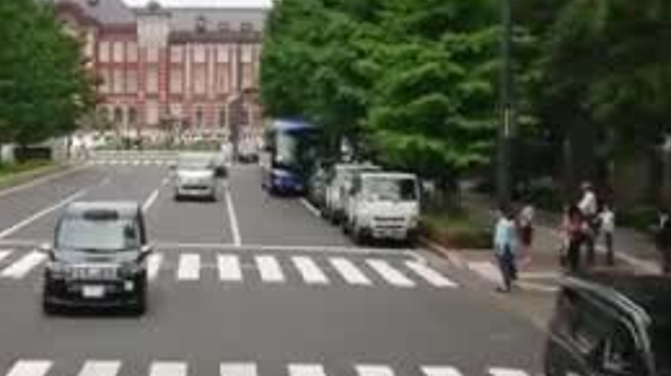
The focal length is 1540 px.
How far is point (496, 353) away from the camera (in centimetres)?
2108

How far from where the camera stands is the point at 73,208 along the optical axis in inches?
992

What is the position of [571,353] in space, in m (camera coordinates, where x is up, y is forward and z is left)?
(-1.42, 13.43, -2.02)

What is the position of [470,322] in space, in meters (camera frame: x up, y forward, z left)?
(-2.09, 24.29, -2.09)

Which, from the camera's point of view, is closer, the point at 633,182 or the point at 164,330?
the point at 164,330

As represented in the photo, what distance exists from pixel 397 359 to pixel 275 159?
46.9m

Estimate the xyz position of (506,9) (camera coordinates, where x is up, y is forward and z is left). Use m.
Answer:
(3.49, 30.07, -3.34)

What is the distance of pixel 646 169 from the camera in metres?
50.5

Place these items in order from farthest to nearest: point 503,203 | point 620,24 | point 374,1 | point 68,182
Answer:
1. point 68,182
2. point 374,1
3. point 503,203
4. point 620,24

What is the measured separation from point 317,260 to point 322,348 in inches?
544

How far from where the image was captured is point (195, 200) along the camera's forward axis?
5790cm

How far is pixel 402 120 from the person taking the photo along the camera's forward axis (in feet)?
135

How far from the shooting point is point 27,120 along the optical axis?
254 feet

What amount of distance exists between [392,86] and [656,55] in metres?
27.0

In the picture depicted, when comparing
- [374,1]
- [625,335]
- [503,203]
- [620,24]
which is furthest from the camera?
[374,1]

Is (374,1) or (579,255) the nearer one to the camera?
(579,255)

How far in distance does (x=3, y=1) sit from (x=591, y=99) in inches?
1815

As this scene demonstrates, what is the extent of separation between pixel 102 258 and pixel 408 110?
18.3 metres

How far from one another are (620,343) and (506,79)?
1882 centimetres

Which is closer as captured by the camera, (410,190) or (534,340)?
(534,340)

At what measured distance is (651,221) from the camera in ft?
134

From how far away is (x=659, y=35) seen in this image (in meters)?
12.7

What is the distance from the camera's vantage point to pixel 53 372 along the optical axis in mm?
18222
